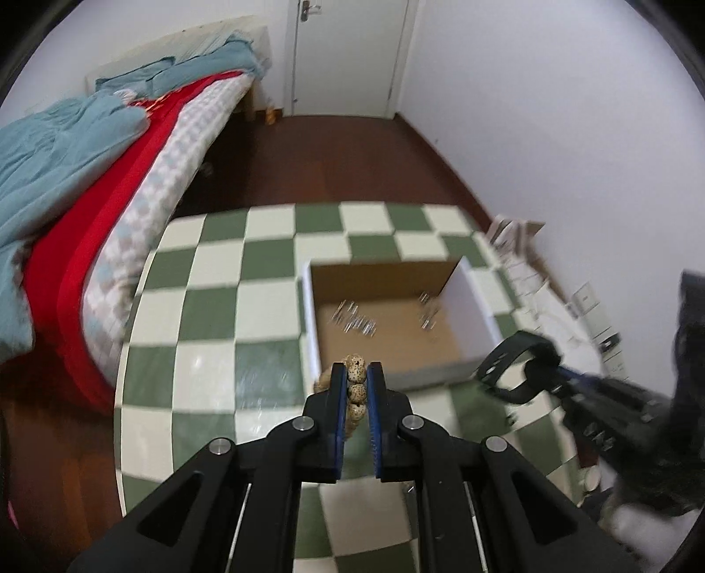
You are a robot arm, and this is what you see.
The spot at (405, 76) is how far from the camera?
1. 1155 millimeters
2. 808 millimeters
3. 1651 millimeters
3
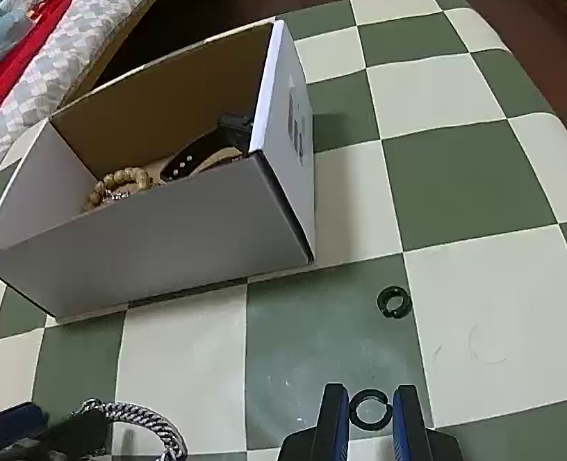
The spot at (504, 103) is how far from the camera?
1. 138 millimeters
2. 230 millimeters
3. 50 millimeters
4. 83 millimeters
2
